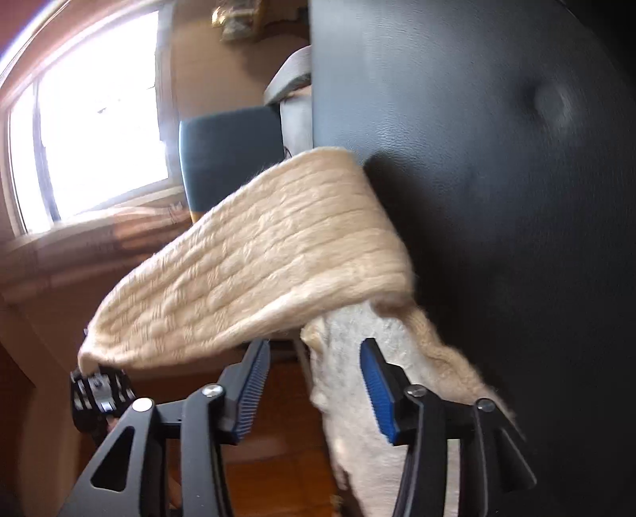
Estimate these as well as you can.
Say which is more distant from the camera: the surface at [322, 348] or the surface at [111, 266]. Answer: My answer is the surface at [111, 266].
What's the straight distance from the surface at [253, 358] over to the surface at [111, 266]? Answer: Close to 50.7 inches.
Has the surface at [237, 372] got more than 8 inches of space between it and the camera? True or false? Answer: false
How far would I have to move to get from the surface at [237, 372] to the surface at [322, 348] in a straight line? Answer: Close to 12.8 inches.
Can you tell how far the surface at [404, 428] is from the camera? Answer: About 2.5 inches from the camera.
I'm wondering how far the surface at [129, 217] is from the surface at [294, 482]. Answer: I'd say 67.8 inches.
